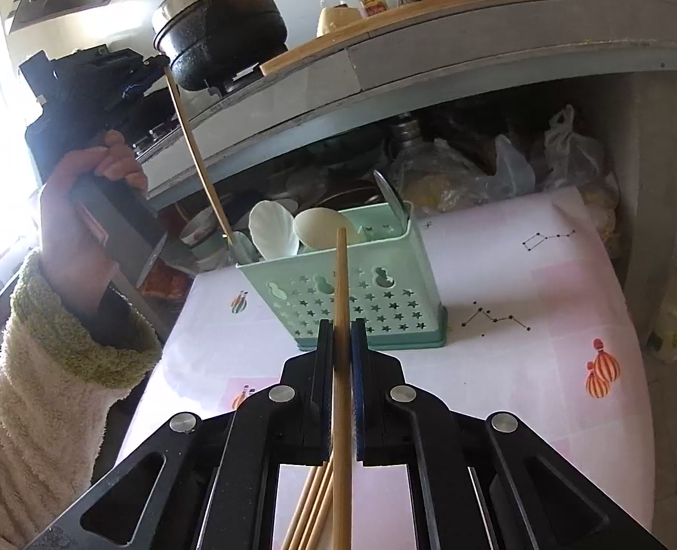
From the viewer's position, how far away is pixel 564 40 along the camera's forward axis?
210 mm

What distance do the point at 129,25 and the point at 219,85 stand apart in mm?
873

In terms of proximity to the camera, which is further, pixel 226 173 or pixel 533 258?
pixel 226 173

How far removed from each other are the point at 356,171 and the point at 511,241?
0.538m

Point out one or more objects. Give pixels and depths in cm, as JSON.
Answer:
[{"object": "pink patterned tablecloth", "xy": [522, 343], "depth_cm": 26.9}, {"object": "metal spoon", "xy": [387, 193], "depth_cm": 25.5}, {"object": "mint green utensil holder", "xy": [364, 295], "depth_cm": 29.6}]

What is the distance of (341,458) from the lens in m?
0.090

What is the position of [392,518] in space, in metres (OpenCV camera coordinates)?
(0.041, 0.196, 0.202)

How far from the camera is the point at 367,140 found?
2.661ft

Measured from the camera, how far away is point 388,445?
68 mm

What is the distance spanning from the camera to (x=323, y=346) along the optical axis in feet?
0.344

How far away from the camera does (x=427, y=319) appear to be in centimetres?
29.7

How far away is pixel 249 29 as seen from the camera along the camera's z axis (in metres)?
0.454

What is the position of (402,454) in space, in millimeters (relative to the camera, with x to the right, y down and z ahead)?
(15, 44, 68)

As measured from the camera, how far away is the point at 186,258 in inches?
39.15

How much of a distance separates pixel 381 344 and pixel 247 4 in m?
0.620

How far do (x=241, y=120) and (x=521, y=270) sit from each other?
406 millimetres

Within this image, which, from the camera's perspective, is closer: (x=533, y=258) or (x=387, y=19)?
(x=387, y=19)

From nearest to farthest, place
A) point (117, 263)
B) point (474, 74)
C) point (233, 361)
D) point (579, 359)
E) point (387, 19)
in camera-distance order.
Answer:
point (117, 263) < point (579, 359) < point (387, 19) < point (474, 74) < point (233, 361)
